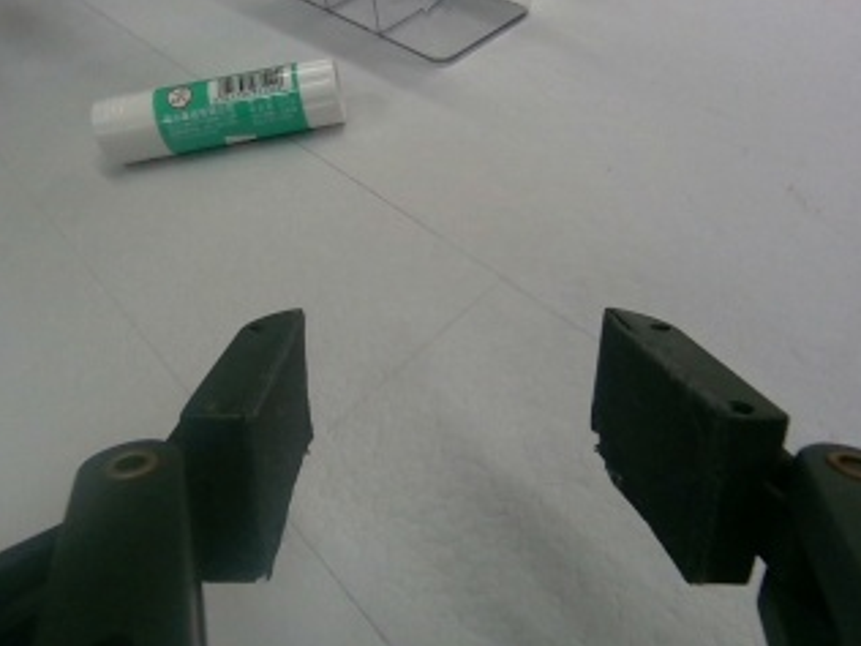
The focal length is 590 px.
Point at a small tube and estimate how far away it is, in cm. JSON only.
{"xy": [222, 110], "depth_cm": 22.4}
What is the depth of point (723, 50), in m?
0.237
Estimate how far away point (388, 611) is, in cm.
13.2
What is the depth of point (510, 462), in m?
0.149
